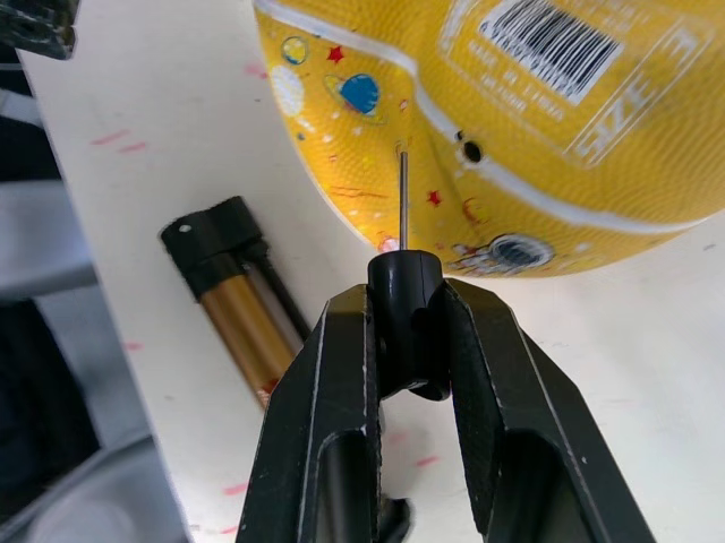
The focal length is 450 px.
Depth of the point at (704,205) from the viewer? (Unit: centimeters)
Estimated at 10.6 cm.
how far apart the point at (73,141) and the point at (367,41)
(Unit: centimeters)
About 20.1 cm.
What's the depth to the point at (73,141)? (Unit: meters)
Roughly 0.250 m from the viewpoint.
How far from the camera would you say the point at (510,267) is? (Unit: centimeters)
That's 14.2 cm.
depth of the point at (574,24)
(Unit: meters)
Roughly 0.093 m from the viewpoint.
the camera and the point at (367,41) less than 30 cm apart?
yes
